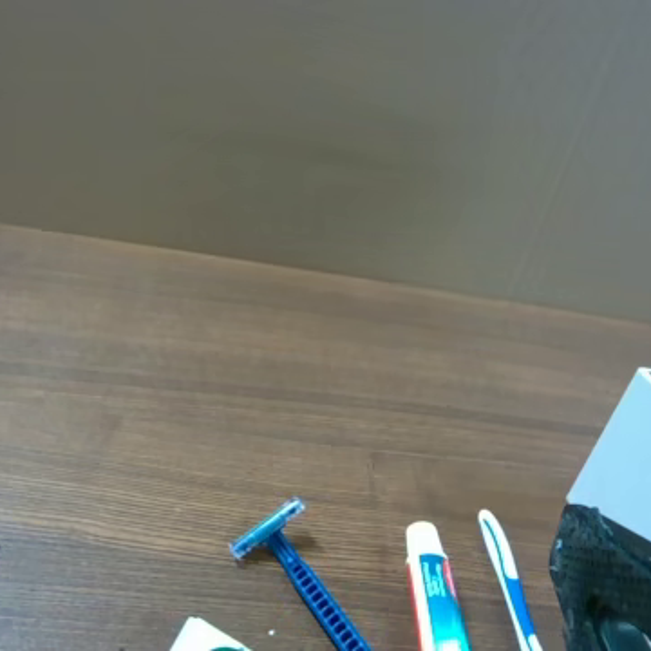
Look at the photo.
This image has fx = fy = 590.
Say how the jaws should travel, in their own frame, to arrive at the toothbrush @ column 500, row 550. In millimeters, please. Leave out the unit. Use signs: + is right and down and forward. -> +121, +173, +157
